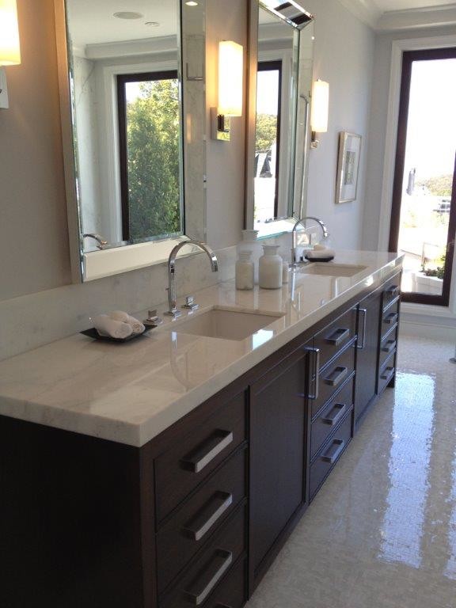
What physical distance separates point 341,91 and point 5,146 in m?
3.11

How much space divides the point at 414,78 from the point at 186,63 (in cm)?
322

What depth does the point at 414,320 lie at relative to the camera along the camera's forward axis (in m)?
4.96

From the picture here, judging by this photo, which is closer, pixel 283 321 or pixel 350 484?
pixel 283 321

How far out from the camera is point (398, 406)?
3.41 metres

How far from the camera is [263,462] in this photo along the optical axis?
174 centimetres

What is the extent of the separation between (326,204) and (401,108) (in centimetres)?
146

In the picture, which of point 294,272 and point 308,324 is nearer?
point 308,324

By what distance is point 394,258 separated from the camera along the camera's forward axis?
3.35 metres

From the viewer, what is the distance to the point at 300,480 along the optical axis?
2.13 m

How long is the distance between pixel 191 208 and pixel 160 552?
145 cm

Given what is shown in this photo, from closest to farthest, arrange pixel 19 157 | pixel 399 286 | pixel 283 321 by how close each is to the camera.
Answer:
pixel 19 157 < pixel 283 321 < pixel 399 286

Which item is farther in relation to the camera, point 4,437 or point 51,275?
point 51,275

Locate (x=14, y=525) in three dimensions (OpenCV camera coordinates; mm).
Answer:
(-513, 532, 1345)

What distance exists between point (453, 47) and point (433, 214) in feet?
4.37

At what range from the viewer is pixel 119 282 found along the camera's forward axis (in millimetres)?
1940

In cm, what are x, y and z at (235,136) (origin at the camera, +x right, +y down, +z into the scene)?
(4, -79, 264)

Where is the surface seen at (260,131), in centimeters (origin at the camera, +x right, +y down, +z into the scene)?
(17, -88, 283)

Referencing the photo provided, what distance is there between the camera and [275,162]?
119 inches

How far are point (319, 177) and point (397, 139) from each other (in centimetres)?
146

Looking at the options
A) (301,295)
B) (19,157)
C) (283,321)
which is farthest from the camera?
(301,295)

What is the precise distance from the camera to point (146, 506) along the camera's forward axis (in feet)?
3.80

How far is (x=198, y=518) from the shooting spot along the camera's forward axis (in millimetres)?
1362
